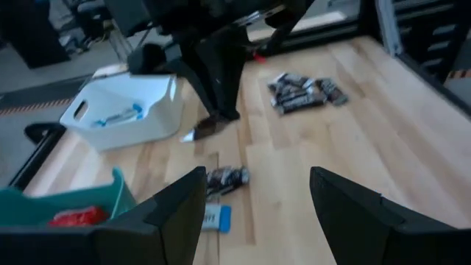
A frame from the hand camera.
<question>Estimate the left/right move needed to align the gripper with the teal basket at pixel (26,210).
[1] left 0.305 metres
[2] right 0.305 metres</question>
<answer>1</answer>
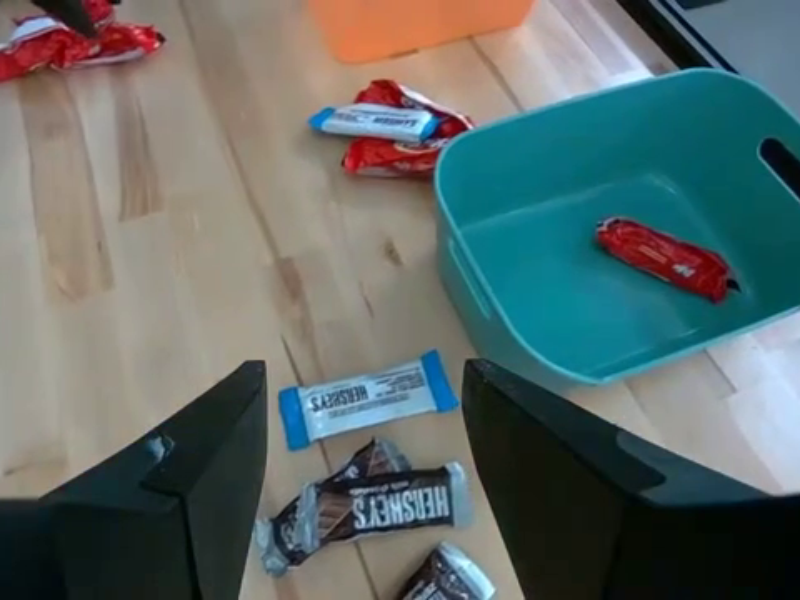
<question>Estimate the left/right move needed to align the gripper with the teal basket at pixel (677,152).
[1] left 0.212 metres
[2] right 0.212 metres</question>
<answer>2</answer>
